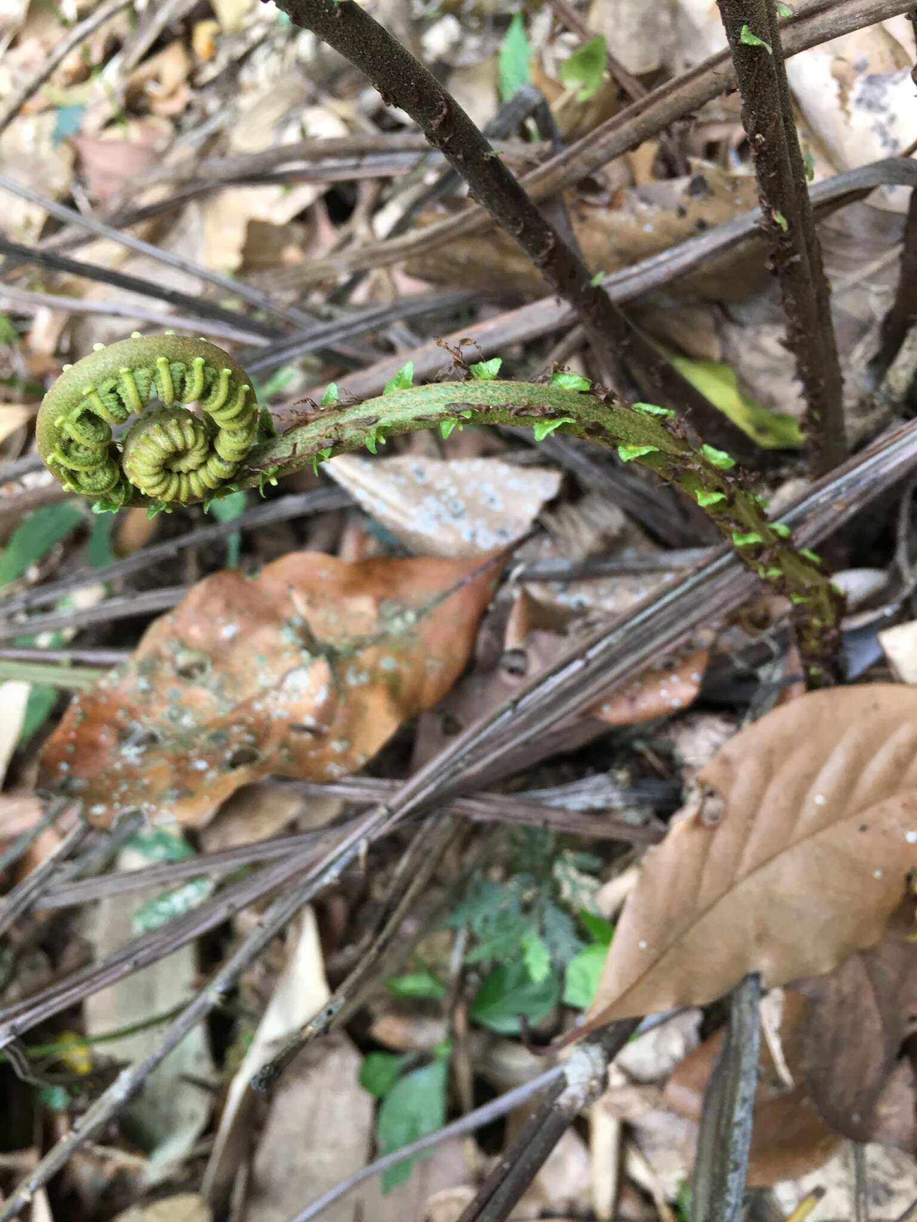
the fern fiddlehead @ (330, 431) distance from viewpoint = 301 mm
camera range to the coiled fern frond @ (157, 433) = 283 mm
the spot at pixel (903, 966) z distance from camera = 412 mm
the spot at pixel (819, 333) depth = 381 mm
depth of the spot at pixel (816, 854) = 401 mm
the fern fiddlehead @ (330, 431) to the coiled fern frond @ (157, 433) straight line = 41 mm
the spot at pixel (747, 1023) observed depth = 407 mm
